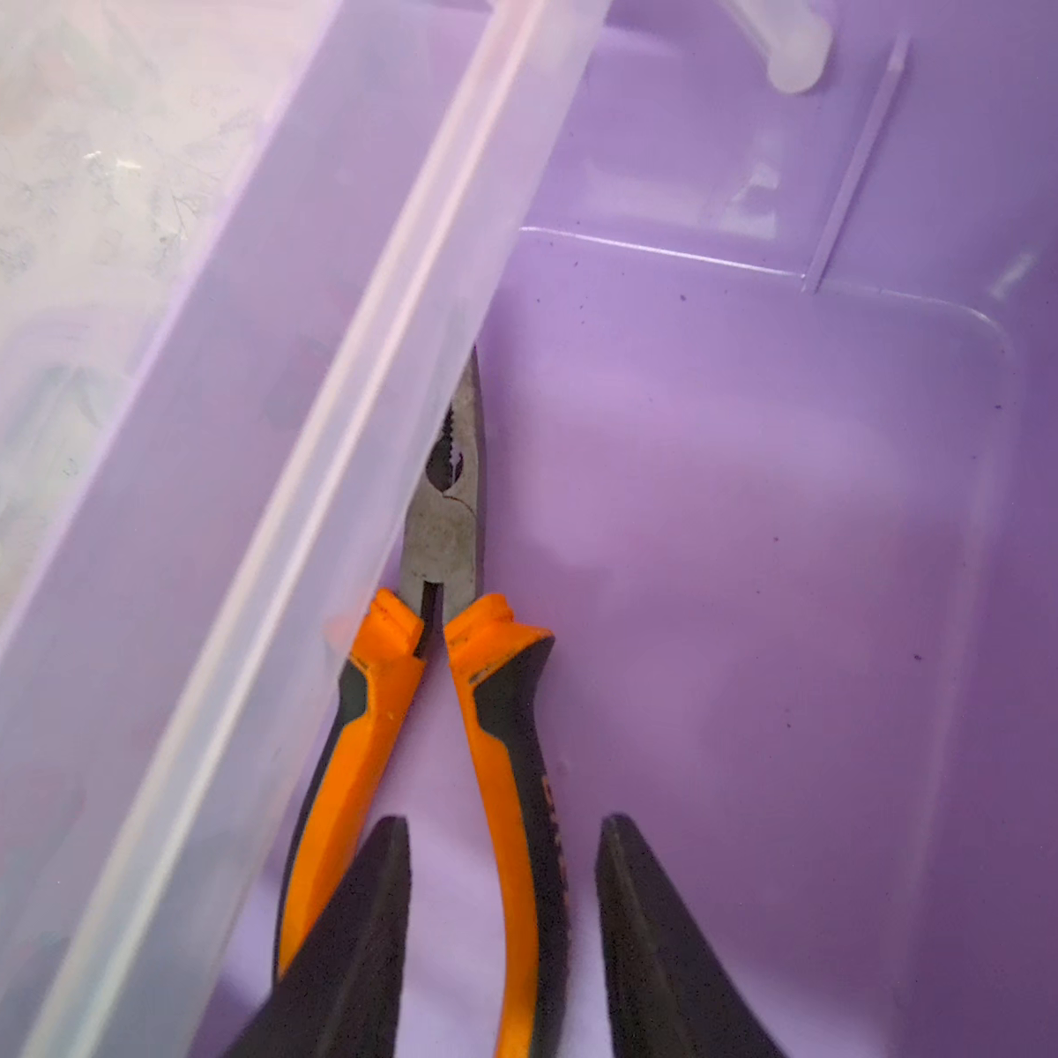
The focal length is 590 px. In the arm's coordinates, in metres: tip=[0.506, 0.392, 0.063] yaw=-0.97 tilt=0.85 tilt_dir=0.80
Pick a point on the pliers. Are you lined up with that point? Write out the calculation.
Pliers: at (497, 651)
Spot straight below the gripper: (519, 837)
Offset right in the picture ≈ -0.003 m
Offset up in the picture ≈ 0.032 m
Picture right, in the arm's axes = (cos(yaw), sin(yaw)) = (cos(-0.97), sin(-0.97)) = (0.565, -0.825)
Picture up, in the arm's axes = (-sin(yaw), cos(yaw)) = (0.825, 0.565)
Move = offset right × picture right + offset up × picture up = -0.003 × (0.565, -0.825) + 0.032 × (0.825, 0.565) = (0.025, 0.021) m
New position = tip + move = (0.506, 0.392) + (0.025, 0.021) = (0.531, 0.413) m
Length of the move = √(0.025² + 0.021²) = 0.033 m
Lined up (within 0.02 m)? 0.033 ≥ 0.02, so no
